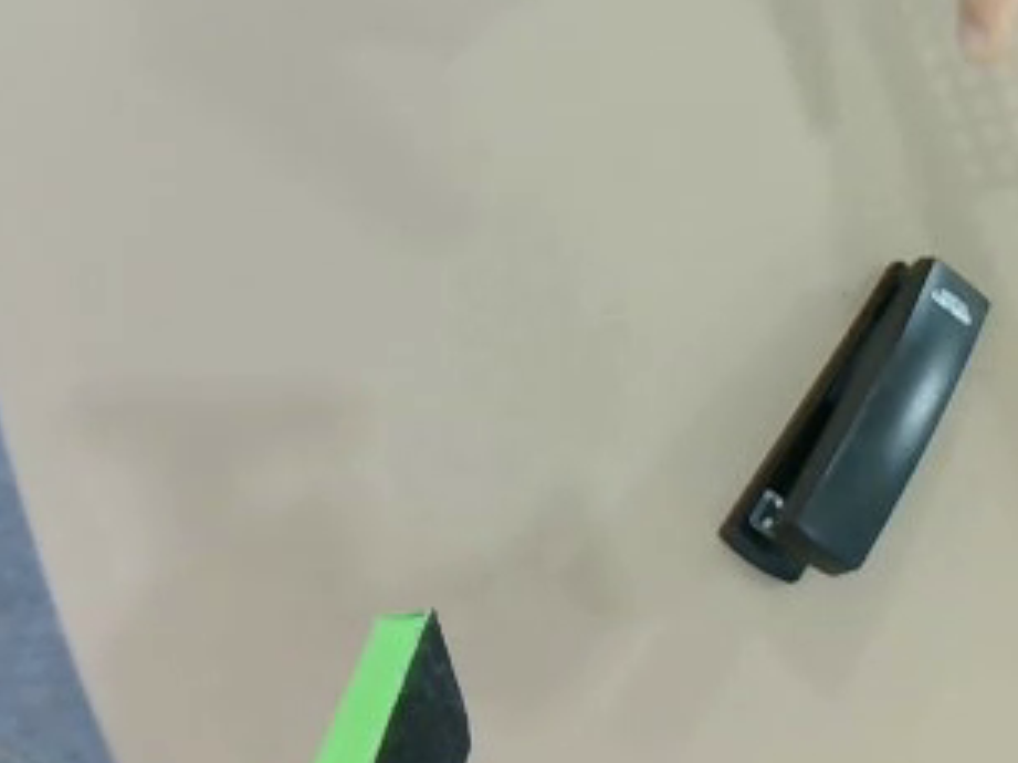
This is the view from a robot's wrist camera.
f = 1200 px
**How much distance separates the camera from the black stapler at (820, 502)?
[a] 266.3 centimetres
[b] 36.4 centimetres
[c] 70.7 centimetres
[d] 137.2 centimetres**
b

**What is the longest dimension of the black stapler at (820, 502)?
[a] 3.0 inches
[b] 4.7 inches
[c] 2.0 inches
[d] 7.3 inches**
b

